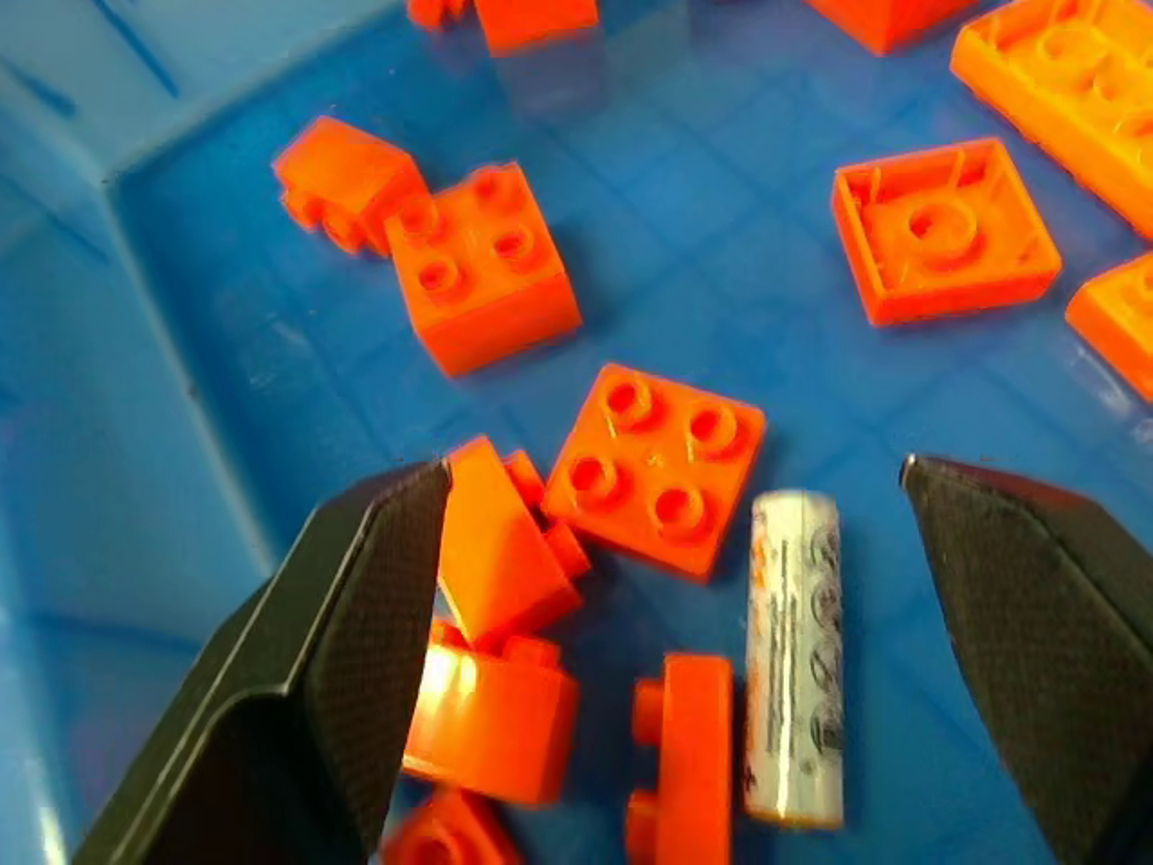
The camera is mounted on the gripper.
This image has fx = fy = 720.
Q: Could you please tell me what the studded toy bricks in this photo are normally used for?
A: They are normally used for building things by snapping them together in play.
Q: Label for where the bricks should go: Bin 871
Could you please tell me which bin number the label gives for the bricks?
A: The label says the bricks should go in bin 871.
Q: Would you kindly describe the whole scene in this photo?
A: Several orange and red-orange toy bricks are scattered across a blue surface, some with their studs facing up and others lying on their sides or upside down. A pale cylindrical object with dark markings lies among them. Two dark gripper fingers reach in from the left and right sides.
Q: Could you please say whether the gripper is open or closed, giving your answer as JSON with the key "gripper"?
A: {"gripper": "open"}
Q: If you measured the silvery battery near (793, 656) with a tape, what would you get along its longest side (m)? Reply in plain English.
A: The longest side of the silvery battery near (793, 656) is approximately 0.048 m.
